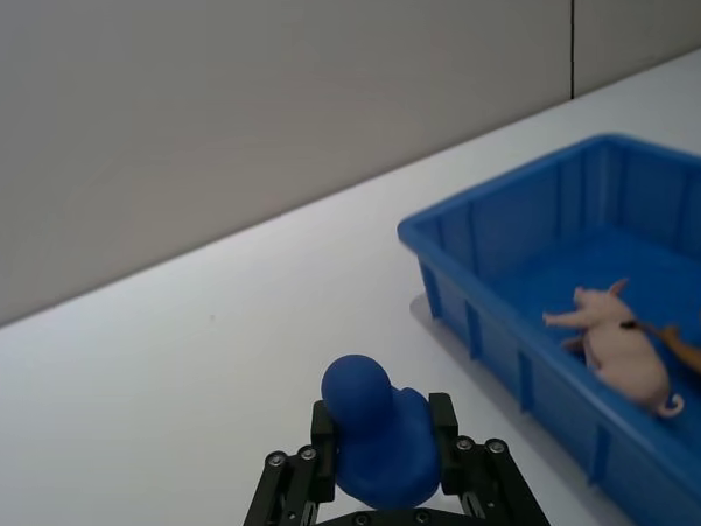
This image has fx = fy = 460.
* **farther item, the blue duck at column 378, row 430 vs the spot at column 114, row 16:** the spot at column 114, row 16
* **camera-to-spot at column 211, row 411 distance:** 28.1 cm
* **camera range to the spot at column 631, row 212:** 31.4 cm
* **the spot at column 689, row 488 camera distance:** 12.7 cm
* **estimated depth of the spot at column 155, row 380:** 31.4 cm
* **direct distance the spot at column 114, row 16–the spot at column 674, row 412:** 45.7 cm
* **the spot at column 165, row 44 depth (from camera):** 38.8 cm
